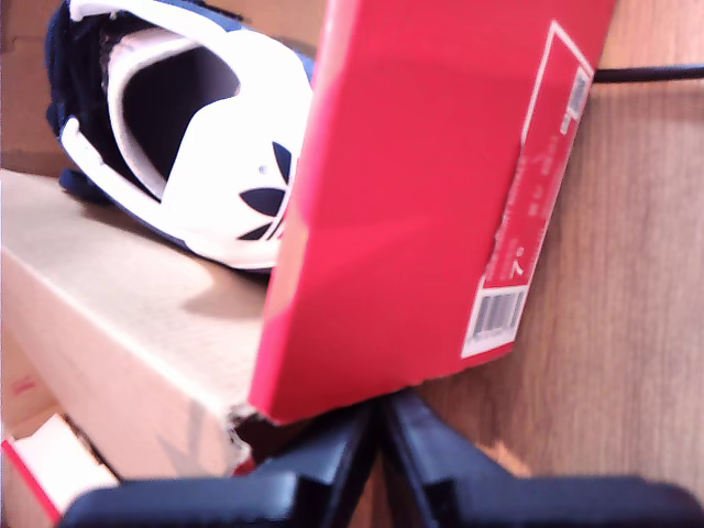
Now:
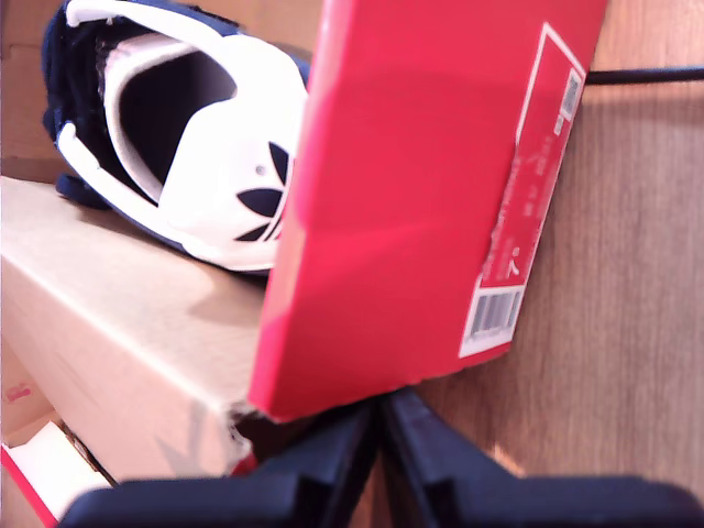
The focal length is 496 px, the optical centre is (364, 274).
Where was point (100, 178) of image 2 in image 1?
[103, 174]
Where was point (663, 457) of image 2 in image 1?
[669, 451]
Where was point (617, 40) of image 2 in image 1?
[626, 30]
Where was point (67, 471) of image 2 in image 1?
[71, 464]
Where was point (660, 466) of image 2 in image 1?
[666, 461]
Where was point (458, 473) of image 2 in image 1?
on the gripper
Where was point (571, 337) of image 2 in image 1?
[577, 331]
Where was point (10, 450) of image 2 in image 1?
[15, 442]
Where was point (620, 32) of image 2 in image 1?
[629, 22]
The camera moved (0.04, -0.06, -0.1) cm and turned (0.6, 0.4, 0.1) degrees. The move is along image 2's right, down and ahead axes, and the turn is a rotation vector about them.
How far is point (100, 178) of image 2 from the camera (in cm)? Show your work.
Same point in image 1: (103, 174)
Lens distortion: small
Without the rotation = (103, 174) rotated by (-0.6, -0.4, -0.1) degrees = (99, 179)
Disparity in x = 99 - 100 = -1 px, too small to triangulate
Estimated depth ≈ 18.8 cm
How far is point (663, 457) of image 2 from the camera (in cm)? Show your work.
Same point in image 1: (669, 451)
Lens distortion: small
Without the rotation = (669, 451) rotated by (-0.6, -0.4, -0.1) degrees = (666, 456)
Disparity in x = 666 - 663 = 3 px, too small to triangulate
Estimated depth ≈ 14.9 cm
